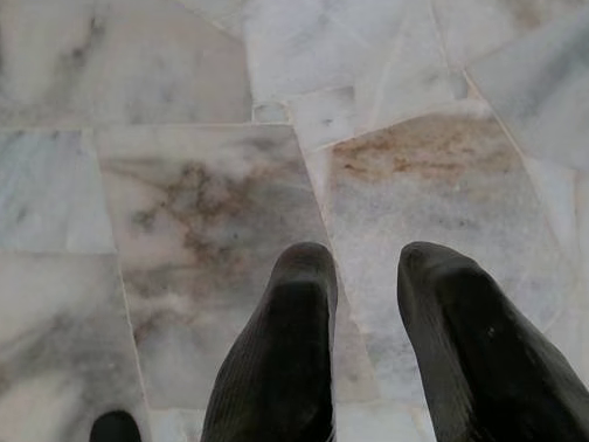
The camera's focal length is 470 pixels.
Does the gap between the lens and the point at 206,114 exceed 150 centimetres?
a) Yes
b) No
b
Please tell me the depth of the point at 32,181 as seen from the camera.
a) 46.1 centimetres
b) 78.5 centimetres
c) 27.1 centimetres
b
hey which is further back, the point at 369,228 or the point at 18,95
a) the point at 18,95
b) the point at 369,228
a
Taking 40 centimetres as the threshold, is the point at 355,174 beyond it from the camera?
a) No
b) Yes
b
